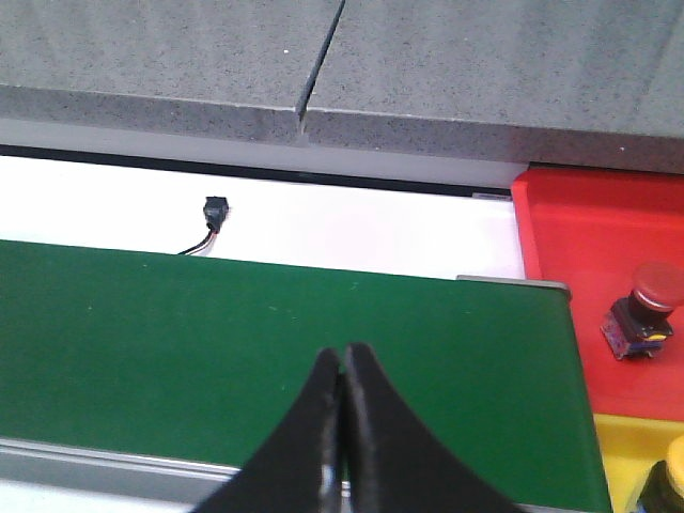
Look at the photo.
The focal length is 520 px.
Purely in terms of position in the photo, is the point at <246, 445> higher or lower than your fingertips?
In the photo, the point at <246, 445> appears lower than the fingertips.
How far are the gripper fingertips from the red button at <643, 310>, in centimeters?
The red button at <643, 310> is 33.8cm away.
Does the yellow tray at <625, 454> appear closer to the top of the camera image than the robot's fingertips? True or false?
False.
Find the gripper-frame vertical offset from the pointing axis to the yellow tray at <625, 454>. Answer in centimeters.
It's 18.6cm down in the gripper's frame.
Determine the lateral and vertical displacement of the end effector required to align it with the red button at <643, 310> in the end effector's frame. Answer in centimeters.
It's 21.2cm right and 10.6cm down.
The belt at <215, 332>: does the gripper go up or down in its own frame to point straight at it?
Shift down.
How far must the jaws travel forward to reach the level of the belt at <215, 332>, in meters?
Estimated 0.207m.
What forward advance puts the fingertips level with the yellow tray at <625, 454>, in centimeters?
Approx. 18.8cm.
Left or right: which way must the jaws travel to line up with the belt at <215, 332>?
Left, no doubt.
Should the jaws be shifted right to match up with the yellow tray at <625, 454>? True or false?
True.
